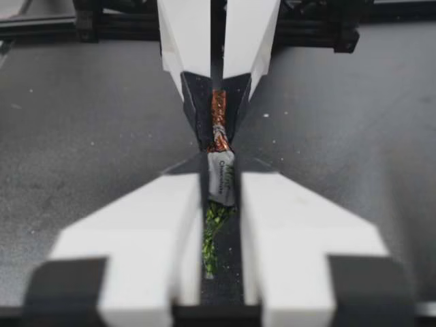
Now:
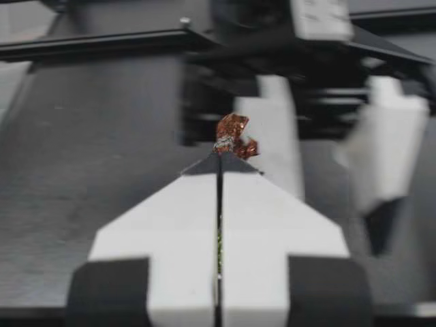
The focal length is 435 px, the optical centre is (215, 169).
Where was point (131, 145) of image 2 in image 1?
[107, 130]
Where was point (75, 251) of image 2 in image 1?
[48, 242]
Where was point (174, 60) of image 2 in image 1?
[154, 42]
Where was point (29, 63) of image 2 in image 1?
[1, 43]
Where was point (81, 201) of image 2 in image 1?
[54, 190]
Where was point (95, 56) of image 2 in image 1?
[71, 36]
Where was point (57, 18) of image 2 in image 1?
out of view
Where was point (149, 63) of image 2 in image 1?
[128, 45]
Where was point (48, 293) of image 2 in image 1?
[18, 286]
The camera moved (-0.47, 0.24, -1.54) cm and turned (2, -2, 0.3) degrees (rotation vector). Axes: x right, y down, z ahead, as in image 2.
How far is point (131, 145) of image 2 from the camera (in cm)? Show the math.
Same point in image 1: (107, 130)
Lens distortion: small
Corrected for the turn = (107, 130) rotated by (-2, 2, -0.3) degrees = (123, 146)
Shift in x = 123 - 131 = -8 px, too small to triangulate
Estimated depth: about 48.0 cm
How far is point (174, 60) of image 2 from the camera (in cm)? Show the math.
Same point in image 1: (154, 42)
Lens distortion: small
Corrected for the turn = (154, 42) rotated by (-2, 2, -0.3) degrees = (169, 59)
Shift in x = 169 - 174 = -5 px, too small to triangulate
Estimated depth: about 57.8 cm
